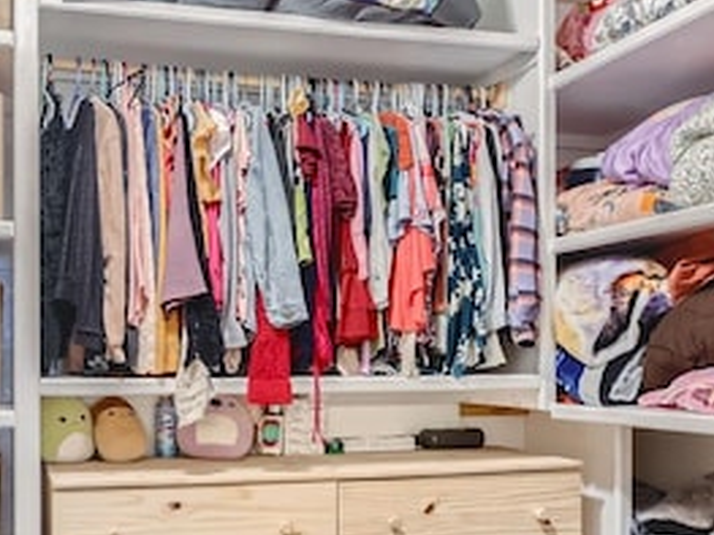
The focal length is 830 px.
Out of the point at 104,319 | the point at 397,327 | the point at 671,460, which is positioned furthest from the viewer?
the point at 671,460

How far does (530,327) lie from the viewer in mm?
2364

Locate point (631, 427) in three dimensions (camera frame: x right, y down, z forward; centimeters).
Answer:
(70, 43, 238)

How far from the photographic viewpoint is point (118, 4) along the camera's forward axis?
195 cm

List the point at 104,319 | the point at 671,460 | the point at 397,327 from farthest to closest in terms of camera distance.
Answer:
the point at 671,460 > the point at 397,327 > the point at 104,319

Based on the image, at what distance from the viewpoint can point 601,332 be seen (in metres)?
2.23

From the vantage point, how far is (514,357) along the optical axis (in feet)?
8.04

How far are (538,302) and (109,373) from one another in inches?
45.4

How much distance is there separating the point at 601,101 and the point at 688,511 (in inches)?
43.9

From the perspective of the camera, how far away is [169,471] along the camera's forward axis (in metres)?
1.86

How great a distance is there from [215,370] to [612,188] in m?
1.08

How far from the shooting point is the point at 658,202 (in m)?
2.13

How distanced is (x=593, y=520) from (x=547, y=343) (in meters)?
0.49

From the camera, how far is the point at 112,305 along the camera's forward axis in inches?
72.2

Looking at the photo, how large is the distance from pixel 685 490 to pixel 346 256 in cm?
106

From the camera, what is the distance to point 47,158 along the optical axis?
1906 millimetres

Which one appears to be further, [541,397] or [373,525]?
[541,397]

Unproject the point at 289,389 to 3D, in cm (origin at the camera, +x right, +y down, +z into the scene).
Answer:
(-17, 29, 199)

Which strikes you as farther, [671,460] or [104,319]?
[671,460]

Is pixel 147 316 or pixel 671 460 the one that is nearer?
pixel 147 316

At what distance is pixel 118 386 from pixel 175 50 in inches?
35.5

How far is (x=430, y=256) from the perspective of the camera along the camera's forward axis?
2190 mm

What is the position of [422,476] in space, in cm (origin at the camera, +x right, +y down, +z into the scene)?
(15, 51, 207)
